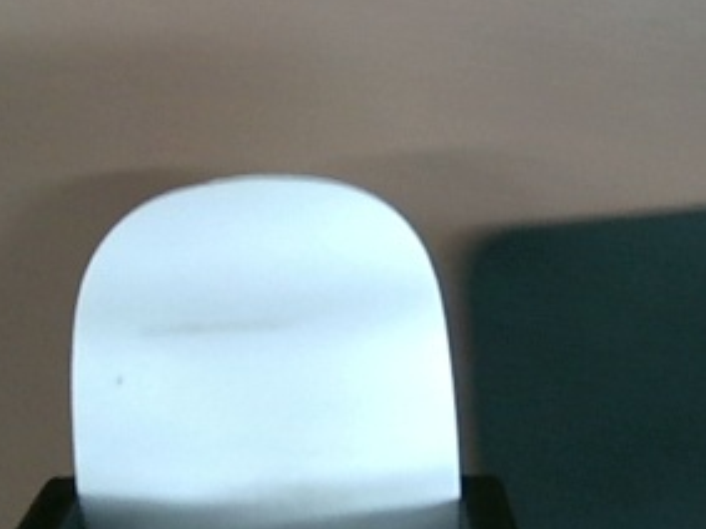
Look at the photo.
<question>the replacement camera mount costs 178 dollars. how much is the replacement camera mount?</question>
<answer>the replacement camera mount costs 178 dollars.</answer>
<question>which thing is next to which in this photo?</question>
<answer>a pale rounded piece is next to a dark teal thing with a rounded corner.</answer>
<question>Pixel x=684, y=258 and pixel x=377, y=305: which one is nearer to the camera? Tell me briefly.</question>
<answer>Pixel x=377, y=305, by the look of it.</answer>
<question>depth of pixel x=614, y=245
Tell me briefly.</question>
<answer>Estimated at 8.3 inches.</answer>
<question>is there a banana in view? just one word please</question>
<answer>no</answer>
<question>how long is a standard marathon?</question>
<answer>about 42.2 kilometres</answer>
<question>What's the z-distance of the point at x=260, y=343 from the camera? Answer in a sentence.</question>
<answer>The point at x=260, y=343 sits about 6.0 inches away.</answer>
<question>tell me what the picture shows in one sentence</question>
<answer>a close-up of a bright white piece with a rounded top in front of a plain brownish surface, with a dark teal shape on the right.</answer>
